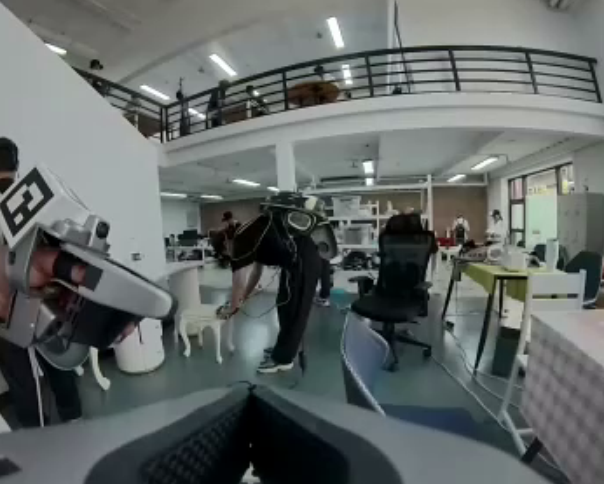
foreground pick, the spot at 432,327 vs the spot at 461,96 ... The spot at 432,327.
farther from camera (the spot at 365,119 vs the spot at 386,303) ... The spot at 365,119.
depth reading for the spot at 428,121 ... 3.5 m.
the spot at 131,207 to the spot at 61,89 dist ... 1.2 m.
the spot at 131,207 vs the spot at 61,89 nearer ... The spot at 61,89.
